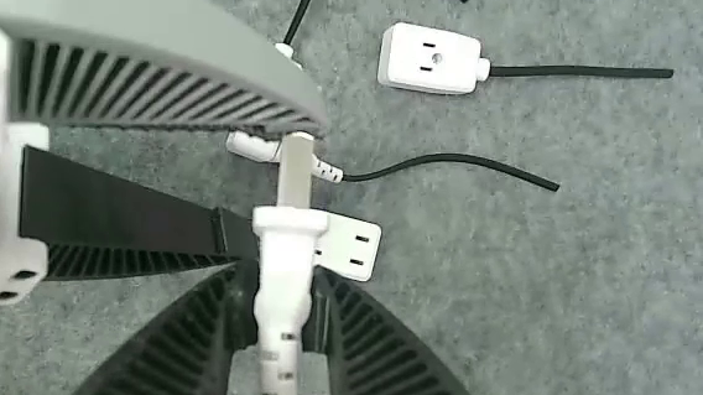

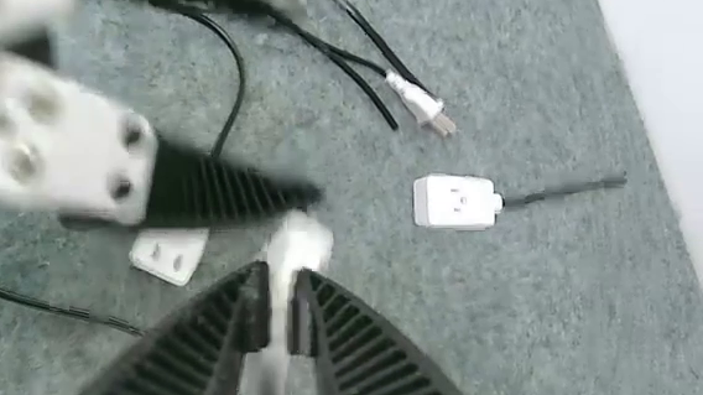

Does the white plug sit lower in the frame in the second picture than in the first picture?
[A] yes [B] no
A

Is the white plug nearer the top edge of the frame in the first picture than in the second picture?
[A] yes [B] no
A

